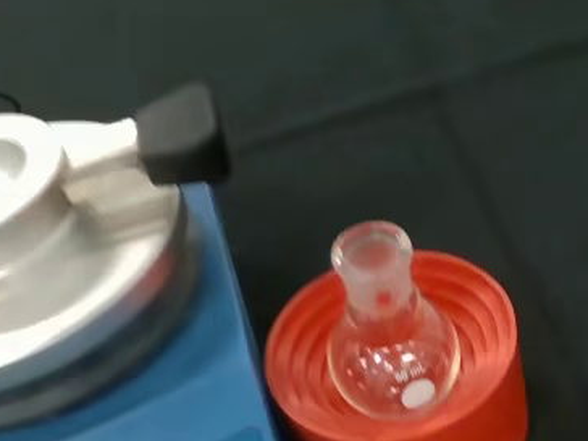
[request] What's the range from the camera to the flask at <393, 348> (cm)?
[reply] The flask at <393, 348> sits 34.5 centimetres from the camera.
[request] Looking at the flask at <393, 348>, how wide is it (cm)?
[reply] The real-world width of the flask at <393, 348> is close to 4.0 centimetres.
